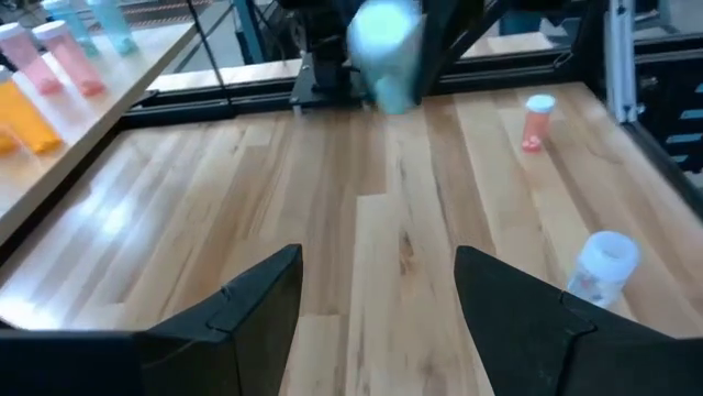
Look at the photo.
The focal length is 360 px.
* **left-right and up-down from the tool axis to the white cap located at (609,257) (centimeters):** 16.9 right / 6.7 down
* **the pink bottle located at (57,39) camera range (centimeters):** 32.0
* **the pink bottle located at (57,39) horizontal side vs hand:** left
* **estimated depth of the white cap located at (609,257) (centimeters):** 24.8
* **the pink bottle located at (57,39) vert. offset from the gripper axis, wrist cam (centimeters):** 8.5 up
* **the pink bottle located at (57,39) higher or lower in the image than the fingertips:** higher
